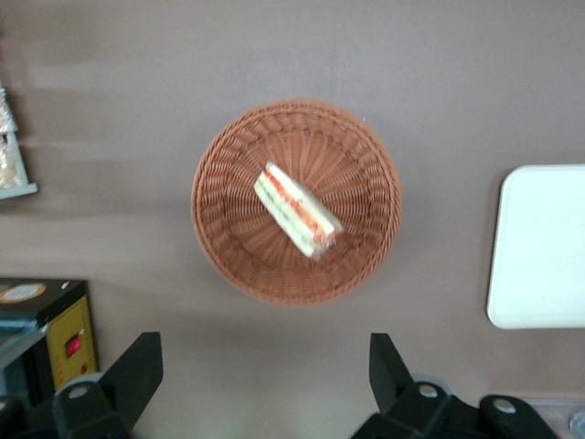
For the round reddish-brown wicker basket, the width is 11.5 in.
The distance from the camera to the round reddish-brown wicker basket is 21.0 in.
